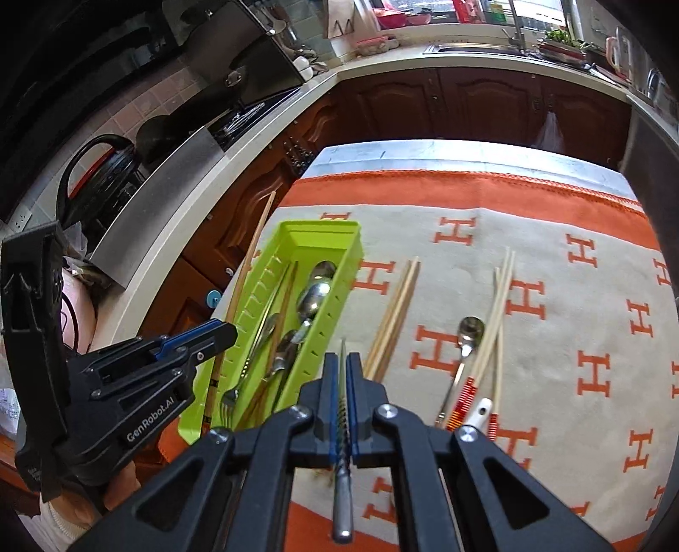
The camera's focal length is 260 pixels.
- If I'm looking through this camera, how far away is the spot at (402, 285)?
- 26.9cm.
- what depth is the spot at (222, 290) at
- 49.6cm.
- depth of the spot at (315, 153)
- 68.2cm.
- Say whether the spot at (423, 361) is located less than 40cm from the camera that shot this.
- Yes.
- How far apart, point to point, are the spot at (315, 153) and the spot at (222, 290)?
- 47.5cm.
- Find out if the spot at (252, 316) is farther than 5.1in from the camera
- Yes.
